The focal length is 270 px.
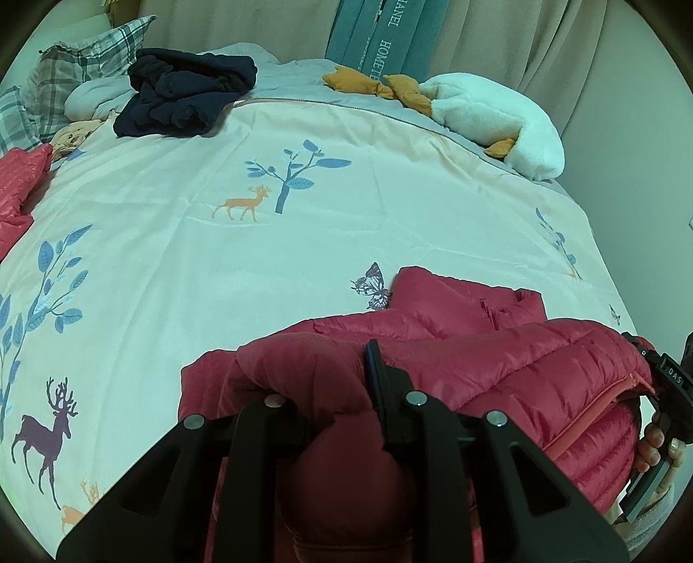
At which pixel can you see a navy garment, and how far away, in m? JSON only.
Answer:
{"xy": [186, 95], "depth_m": 0.339}

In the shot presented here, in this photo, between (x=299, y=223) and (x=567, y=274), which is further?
(x=567, y=274)

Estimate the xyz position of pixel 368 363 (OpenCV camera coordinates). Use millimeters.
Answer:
(10, 33, 103)

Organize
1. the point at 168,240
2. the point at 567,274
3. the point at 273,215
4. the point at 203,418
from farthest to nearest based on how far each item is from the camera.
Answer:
1. the point at 567,274
2. the point at 273,215
3. the point at 168,240
4. the point at 203,418

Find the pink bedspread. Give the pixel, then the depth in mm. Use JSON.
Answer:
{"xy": [303, 260], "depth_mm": 260}

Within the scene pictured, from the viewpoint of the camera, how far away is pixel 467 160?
49.7 centimetres

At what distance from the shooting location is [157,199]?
26.8 cm

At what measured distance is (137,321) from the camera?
0.567 feet

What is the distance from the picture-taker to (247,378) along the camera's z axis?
9.8 centimetres

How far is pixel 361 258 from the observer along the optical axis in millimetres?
282

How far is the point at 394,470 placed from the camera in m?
0.062

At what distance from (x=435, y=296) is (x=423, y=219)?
174mm

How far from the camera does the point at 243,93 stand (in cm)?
42.8

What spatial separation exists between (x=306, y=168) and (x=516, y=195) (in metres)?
0.506

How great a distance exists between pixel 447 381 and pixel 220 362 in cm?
12.0

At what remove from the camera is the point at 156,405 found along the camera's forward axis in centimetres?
13.9

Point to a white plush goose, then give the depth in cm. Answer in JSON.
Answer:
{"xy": [498, 126], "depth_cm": 53.2}

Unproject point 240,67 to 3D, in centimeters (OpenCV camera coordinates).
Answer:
(-20.6, -42.7, 37.5)

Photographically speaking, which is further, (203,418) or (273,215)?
(273,215)

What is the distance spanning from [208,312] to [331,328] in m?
0.103

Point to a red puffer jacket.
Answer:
(498, 347)
